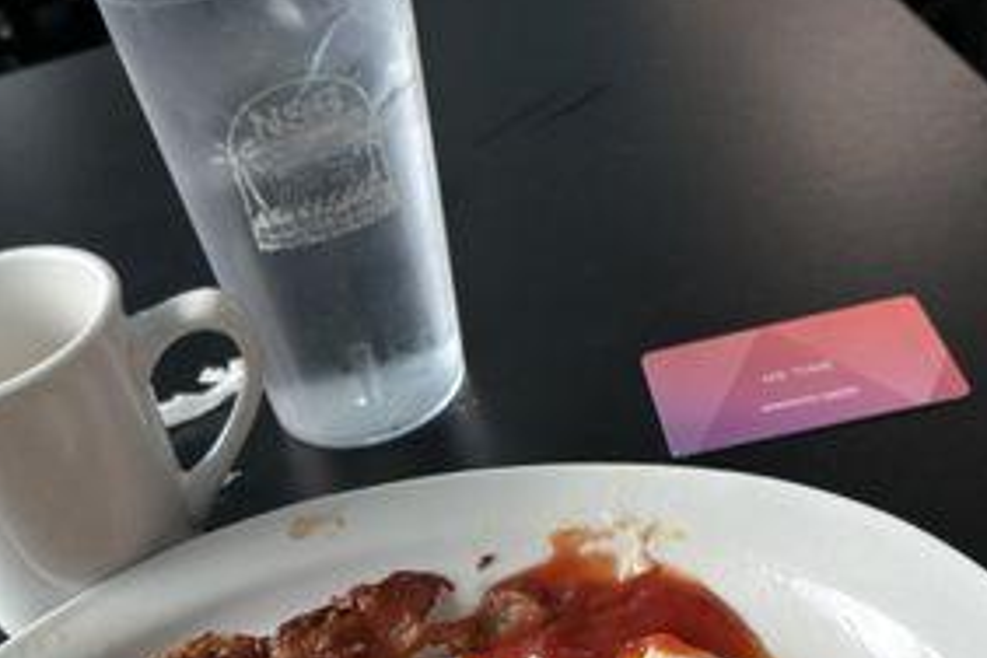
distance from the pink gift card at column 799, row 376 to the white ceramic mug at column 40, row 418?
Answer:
~0.203 m
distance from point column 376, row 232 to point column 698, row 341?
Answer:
~0.104 m
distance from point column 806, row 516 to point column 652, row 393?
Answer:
~0.090 m
